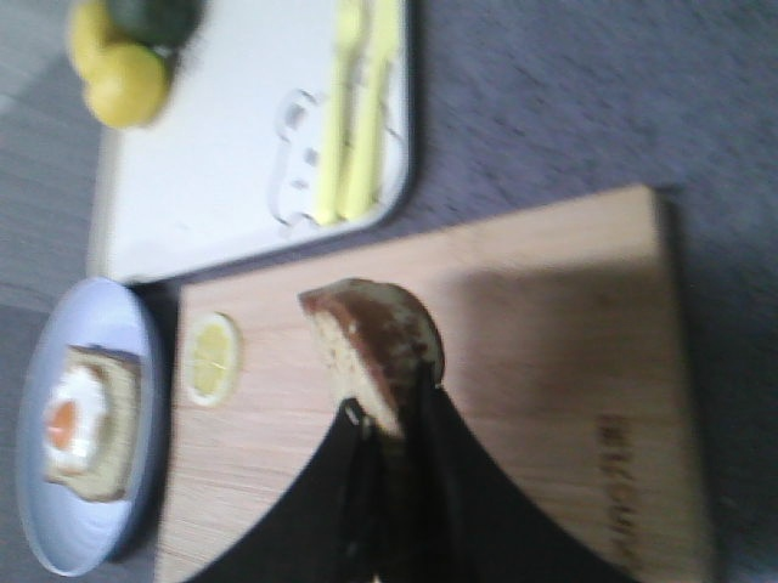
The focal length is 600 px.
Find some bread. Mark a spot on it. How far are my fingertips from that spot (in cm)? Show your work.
Where the fingertips would meet: at (400, 441), depth ≈ 11.7 cm
Bread: at (373, 330), depth ≈ 11.1 cm
Ahead = object depth - fingertip depth = 11.1 - 11.7 = -0.6 cm
Right of the fingertips ≈ -0.5 cm
Down from the fingertips ≈ -2.2 cm
Total distance = √(ahead² + right² + down²) = √((-0.6)² + (-0.5)² + (-2.2)²) = 2.3 cm
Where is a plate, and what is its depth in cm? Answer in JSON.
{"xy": [74, 533], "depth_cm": 47.3}
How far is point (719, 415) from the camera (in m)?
0.21
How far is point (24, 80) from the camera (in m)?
0.83
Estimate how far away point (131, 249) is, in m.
0.53
